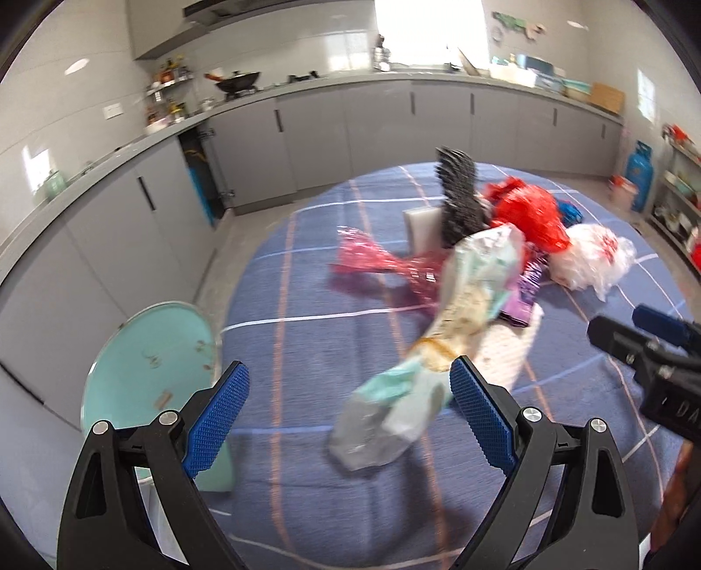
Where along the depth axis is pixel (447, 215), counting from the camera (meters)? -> 0.190 m.
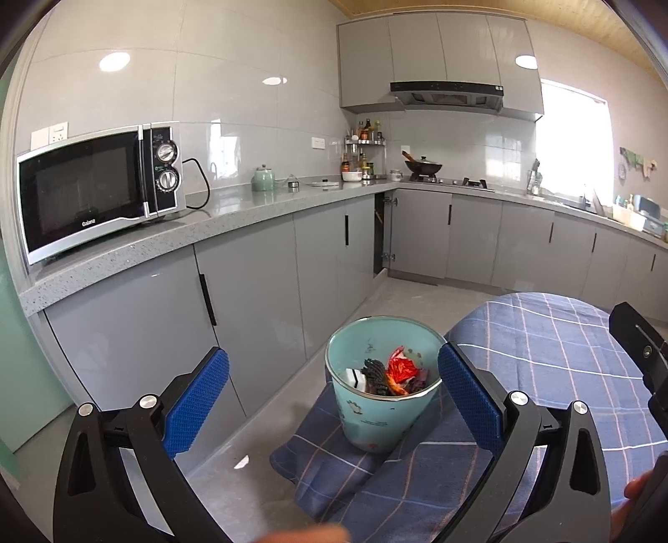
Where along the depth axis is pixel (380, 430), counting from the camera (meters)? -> 0.379 m.
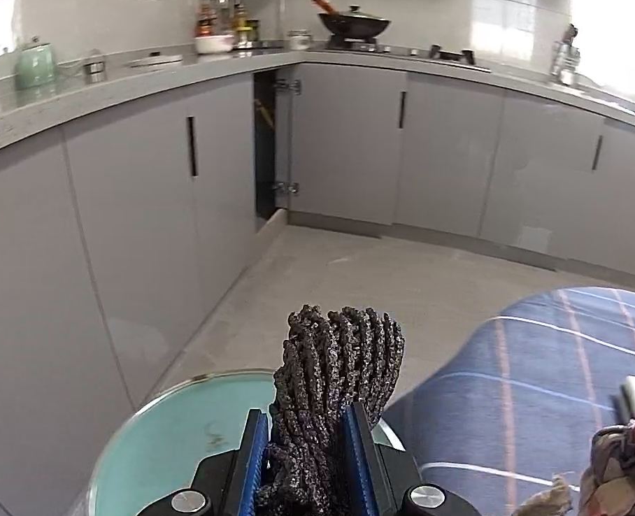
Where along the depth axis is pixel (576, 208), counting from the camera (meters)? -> 1.589 m.
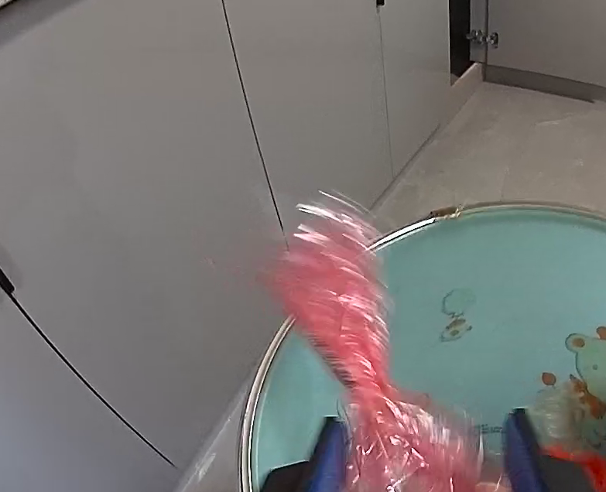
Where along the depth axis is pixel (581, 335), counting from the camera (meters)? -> 0.239 m.
